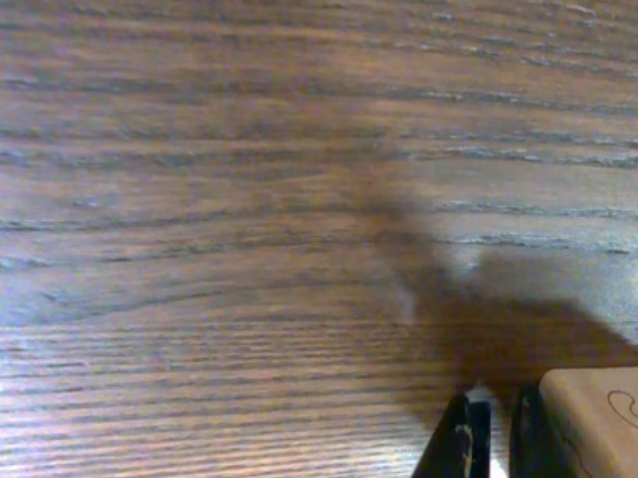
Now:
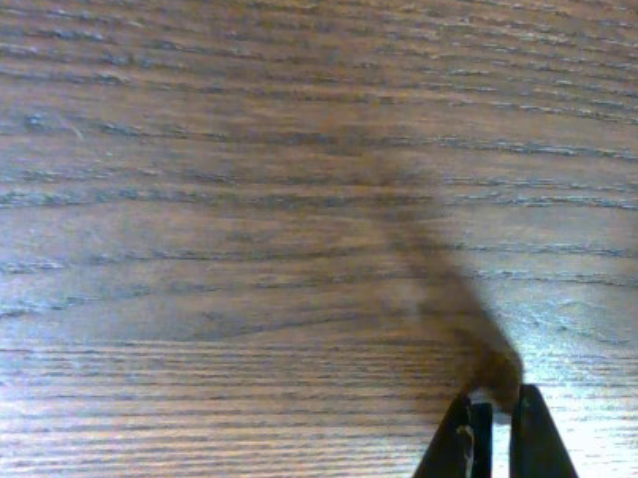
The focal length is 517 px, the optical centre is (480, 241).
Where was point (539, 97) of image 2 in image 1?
[413, 33]
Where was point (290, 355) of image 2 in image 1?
[155, 339]
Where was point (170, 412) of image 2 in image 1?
[15, 411]
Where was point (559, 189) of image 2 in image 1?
[450, 139]
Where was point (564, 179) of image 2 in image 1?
[454, 128]
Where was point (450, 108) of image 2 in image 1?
[309, 47]
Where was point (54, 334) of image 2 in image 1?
out of view
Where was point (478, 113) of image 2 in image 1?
[344, 53]
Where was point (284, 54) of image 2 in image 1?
out of view
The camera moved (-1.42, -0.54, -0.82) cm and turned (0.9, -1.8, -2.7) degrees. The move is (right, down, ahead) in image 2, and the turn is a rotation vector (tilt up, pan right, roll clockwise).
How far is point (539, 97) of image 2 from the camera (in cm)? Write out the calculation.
Match in image 1: (413, 33)
Lens distortion: small
Without the rotation = (413, 33) rotated by (-0.9, 1.8, 2.7) degrees = (439, 41)
Disparity in x = 439 - 539 = -100 px
Pixels from centre = 439 - 480 = -41 px
Depth = (focal length × move right - pixels from centre × move ahead) / disparity = (517 × (-1.42) - (-41) × (-0.82)) / (-100) = (-734.14 - 33.62) / (-100) = -767.76 / (-100) = 7.7 cm
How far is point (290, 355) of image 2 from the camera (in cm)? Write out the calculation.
Match in image 1: (155, 339)
Lens distortion: small
Without the rotation = (155, 339) rotated by (-0.9, 1.8, 2.7) degrees = (172, 331)
Disparity in x = 172 - 290 = -118 px
Pixels from centre = 172 - 480 = -308 px
Depth = (focal length × move right - pixels from centre × move ahead) / disparity = (517 × (-1.42) - (-308) × (-0.82)) / (-118) = (-734.14 - 252.56) / (-118) = -986.7 / (-118) = 8.4 cm
